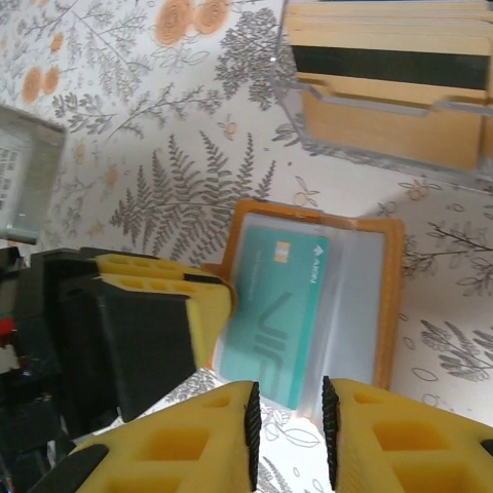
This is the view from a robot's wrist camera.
How far does the TCP still need to travel forward to reach the level of the orange-tan striped card at (x=396, y=67)? Round it. Write numbers in words. Ten centimetres.
how much further does the gripper need to advance to be level with the card holder at (x=391, y=309)
Round it. Write numbers in words. Eight centimetres.
Relative to the hand, does the card holder at (x=391, y=309) fall on the left or right? Right.
does the tool need to go right to center on the orange-tan striped card at (x=396, y=67)
Return a boolean. True
in my own camera frame should I move up or down so I'm pointing straight at the orange-tan striped card at (x=396, y=67) Up.
